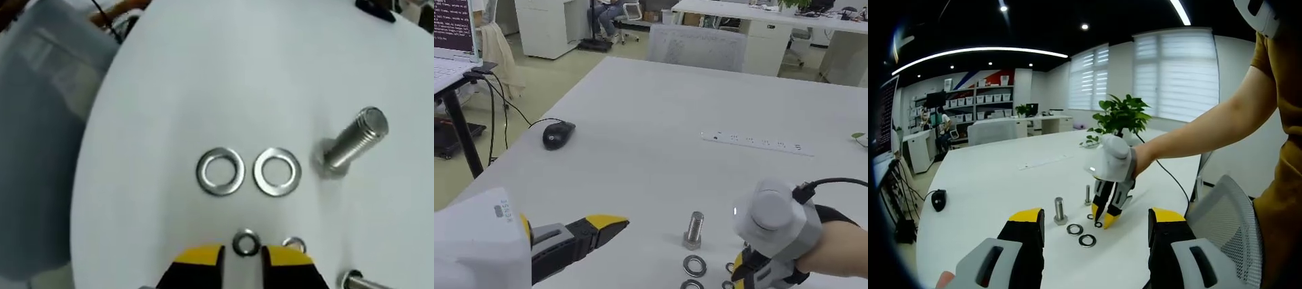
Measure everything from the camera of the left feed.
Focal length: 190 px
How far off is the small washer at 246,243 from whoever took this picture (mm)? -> ~123 mm
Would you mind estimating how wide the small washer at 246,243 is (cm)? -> ~1.9 cm
